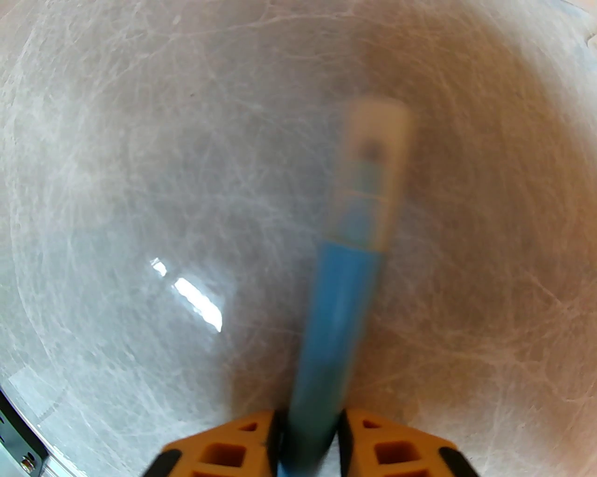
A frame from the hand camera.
quick q: the table at pixel (140, 186) under 4.8 cm from the cam? Reply YES or NO.
NO
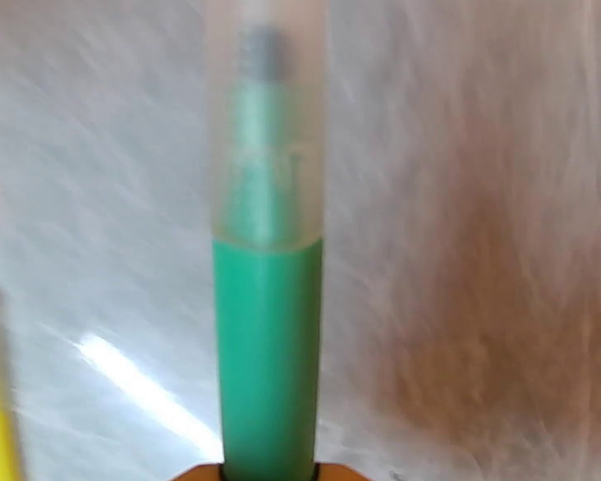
quick q: the green pen at pixel (268, 356) under 4 cm from the cam? Reply YES or NO.
NO
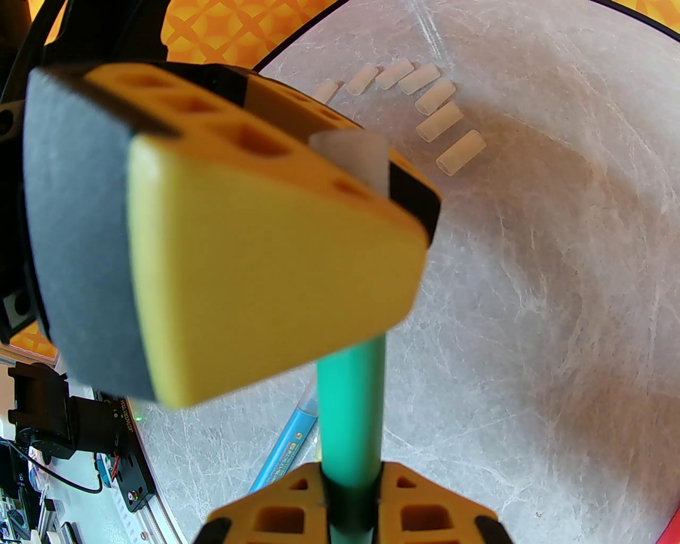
quick q: the pen cap at pixel (348, 157) under 5 cm from the cam? Reply YES or NO.
NO
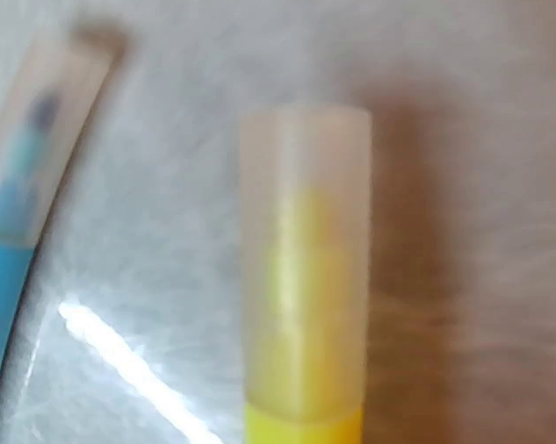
quick q: the cap at pixel (303, 257) under 3 cm from the cam? Reply YES or NO.
NO
